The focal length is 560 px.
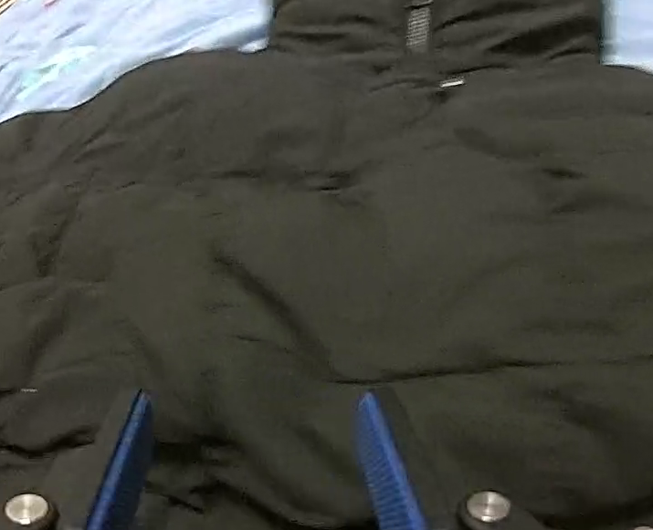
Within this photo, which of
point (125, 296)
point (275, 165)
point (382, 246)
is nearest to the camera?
point (382, 246)

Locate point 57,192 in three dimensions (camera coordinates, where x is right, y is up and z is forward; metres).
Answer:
(-0.166, 0.046, 0.319)

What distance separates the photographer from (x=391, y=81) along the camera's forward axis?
34.4 centimetres

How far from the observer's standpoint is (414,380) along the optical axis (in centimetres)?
18.2

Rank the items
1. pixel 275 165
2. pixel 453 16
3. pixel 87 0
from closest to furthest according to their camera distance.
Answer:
pixel 275 165, pixel 453 16, pixel 87 0

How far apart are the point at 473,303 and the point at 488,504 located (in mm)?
116

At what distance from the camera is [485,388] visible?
17.2cm

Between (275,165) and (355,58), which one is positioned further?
(355,58)

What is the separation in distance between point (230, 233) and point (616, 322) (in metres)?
0.168

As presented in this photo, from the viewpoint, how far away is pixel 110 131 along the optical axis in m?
0.350

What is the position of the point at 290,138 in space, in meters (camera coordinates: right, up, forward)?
(-0.020, 0.074, 0.324)

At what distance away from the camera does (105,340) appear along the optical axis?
24.4 centimetres

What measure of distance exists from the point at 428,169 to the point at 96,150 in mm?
227

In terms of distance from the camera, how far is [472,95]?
0.322 metres

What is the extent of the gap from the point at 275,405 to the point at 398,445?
0.100 m

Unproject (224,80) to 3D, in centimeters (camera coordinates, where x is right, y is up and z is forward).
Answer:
(-6.7, 12.4, 36.0)

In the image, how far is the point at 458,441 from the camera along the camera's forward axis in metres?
0.163

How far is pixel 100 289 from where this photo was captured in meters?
0.267

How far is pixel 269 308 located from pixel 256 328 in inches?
0.40

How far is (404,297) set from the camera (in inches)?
7.81

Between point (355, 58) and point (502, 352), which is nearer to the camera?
point (502, 352)

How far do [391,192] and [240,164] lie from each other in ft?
0.409

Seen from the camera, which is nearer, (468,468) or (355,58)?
(468,468)
